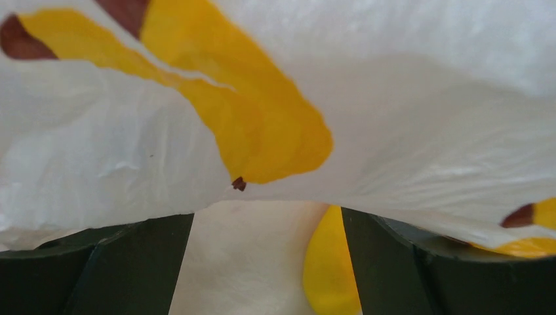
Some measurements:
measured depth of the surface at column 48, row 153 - 3 in.
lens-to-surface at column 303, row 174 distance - 3 in.
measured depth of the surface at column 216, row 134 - 3 in.
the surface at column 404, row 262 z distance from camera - 3 in.
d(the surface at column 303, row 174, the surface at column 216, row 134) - 1 in.
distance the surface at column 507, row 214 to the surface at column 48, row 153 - 4 in.
